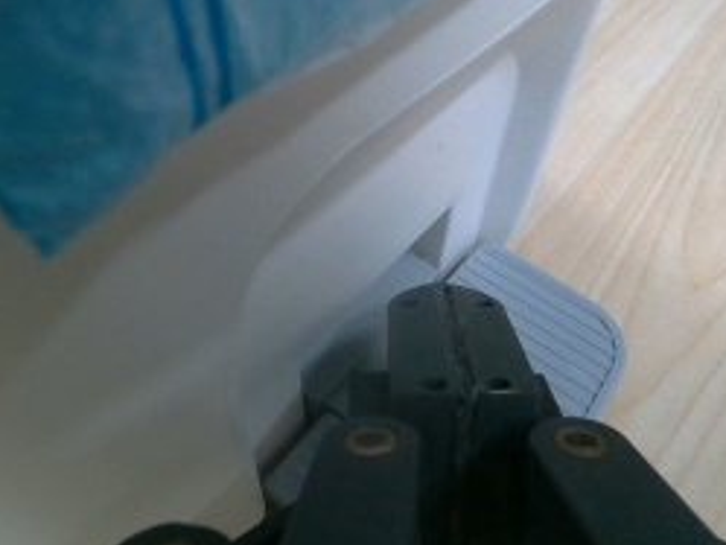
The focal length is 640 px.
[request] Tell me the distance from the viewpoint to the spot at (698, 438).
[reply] Its depth is about 0.127 metres.
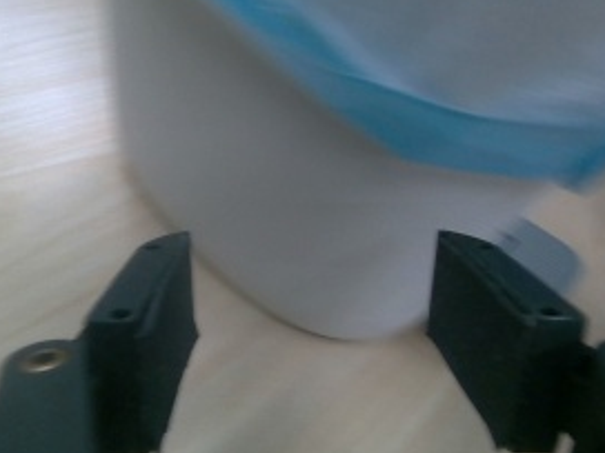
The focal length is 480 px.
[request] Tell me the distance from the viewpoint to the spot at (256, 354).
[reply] Its depth is about 0.175 metres.
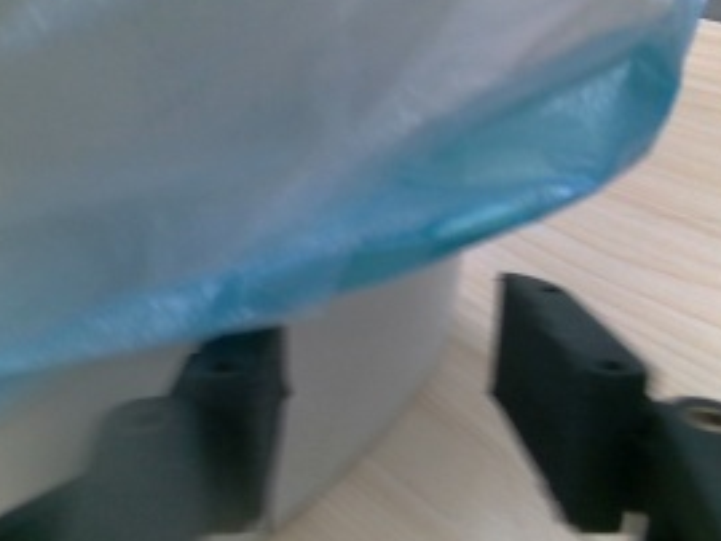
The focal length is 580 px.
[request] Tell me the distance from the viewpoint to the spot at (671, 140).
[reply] Its depth is about 0.311 metres.
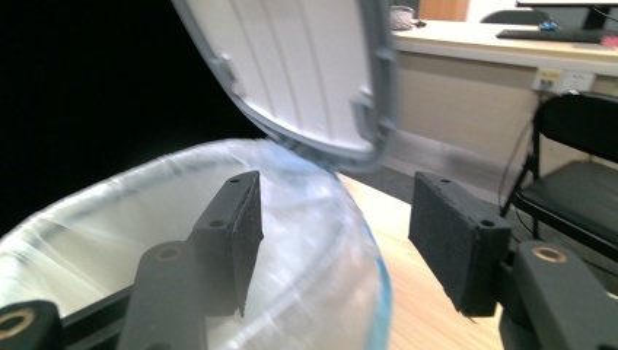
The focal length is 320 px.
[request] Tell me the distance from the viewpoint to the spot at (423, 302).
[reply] Its depth is about 0.421 metres.
